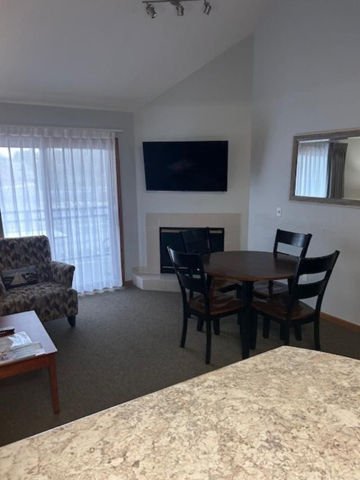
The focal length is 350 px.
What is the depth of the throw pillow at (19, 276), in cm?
377.0
